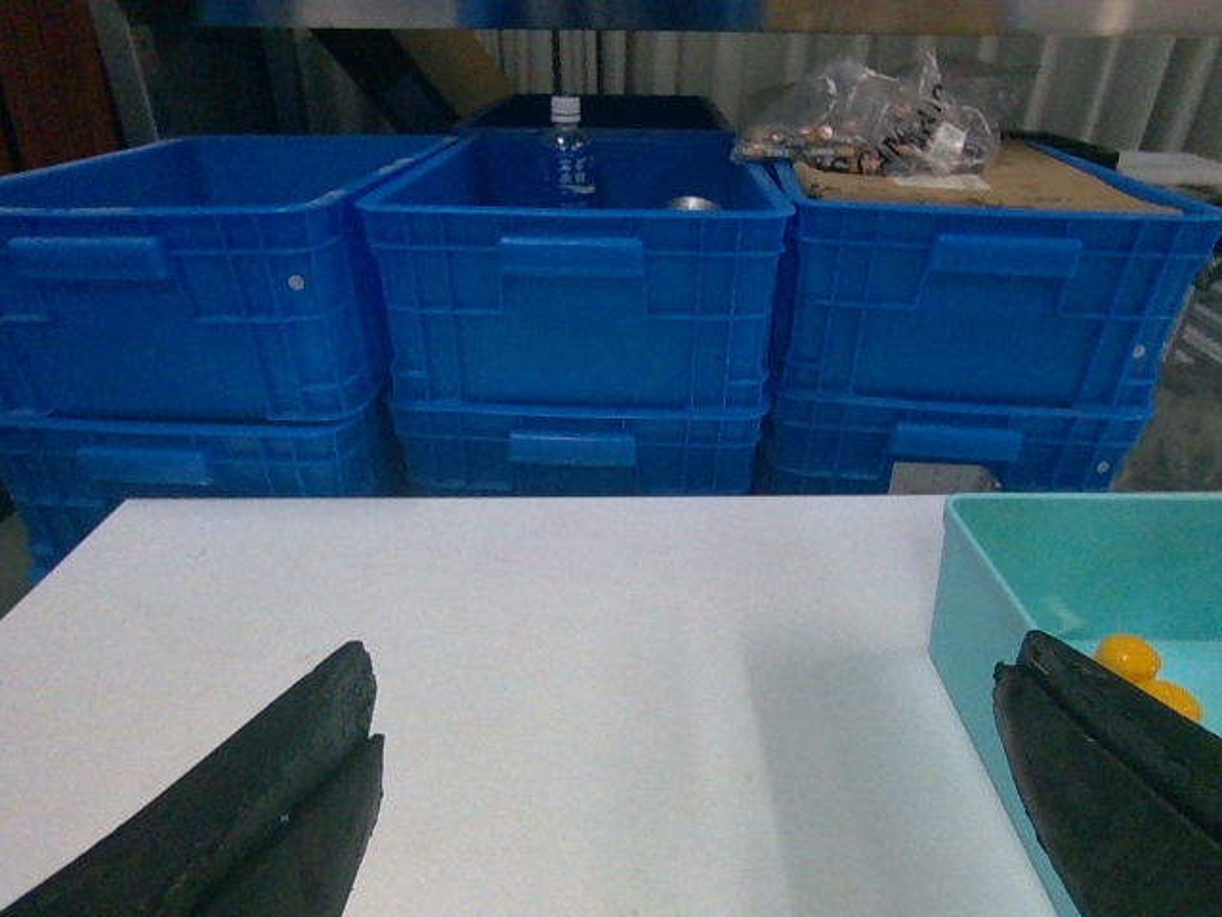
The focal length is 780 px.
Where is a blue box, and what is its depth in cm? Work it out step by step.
Pixel: (625, 304)
Endpoints: (380, 269), (773, 273)
Size in pixels = sqrt((773 - 380)^2 + (273 - 269)^2) = 393 px
Real size: about 29.1 cm
Depth = focal length * real size / size in pixels = 780 * 29.1 / 393 = 57.8 cm
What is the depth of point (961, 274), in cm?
59.3
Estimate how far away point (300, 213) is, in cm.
51.1
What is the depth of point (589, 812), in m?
0.363
